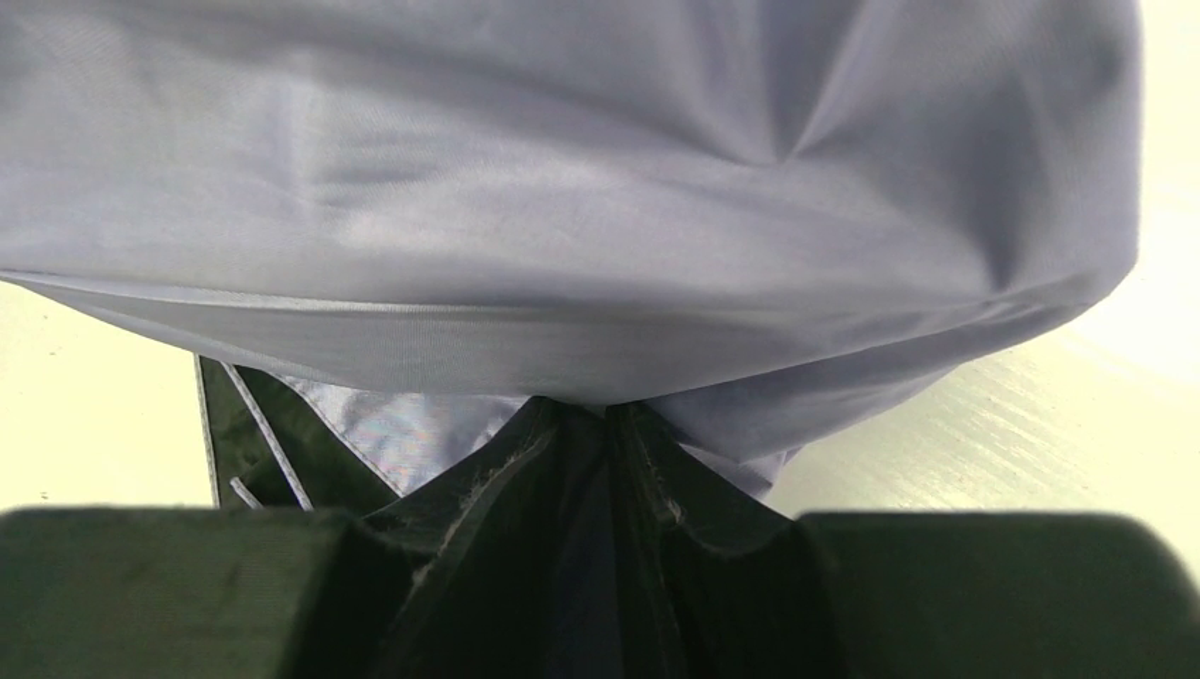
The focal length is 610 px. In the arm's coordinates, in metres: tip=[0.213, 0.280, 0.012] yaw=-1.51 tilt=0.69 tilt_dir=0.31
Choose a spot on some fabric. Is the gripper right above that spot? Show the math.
Fabric: pixel (726, 208)
Where the gripper would land: (585, 411)
Gap right in the image ≈ 0.031 m
Gap up in the image ≈ 0.049 m
Image right, in the arm's axes = (cos(yaw), sin(yaw)) = (cos(-1.51), sin(-1.51)) = (0.061, -0.998)
Image up, in the arm's axes = (-sin(yaw), cos(yaw)) = (0.998, 0.061)
Move = gap right × image right + gap up × image up = 0.031 × (0.061, -0.998) + 0.049 × (0.998, 0.061) = (0.051, -0.028) m
New position = tip + move = (0.213, 0.280) + (0.051, -0.028) = (0.264, 0.252) m
Length of the move = √(0.051² + (-0.028)²) = 0.058 m
Lined up (within 0.02 m)? 0.058 ≥ 0.02, so no
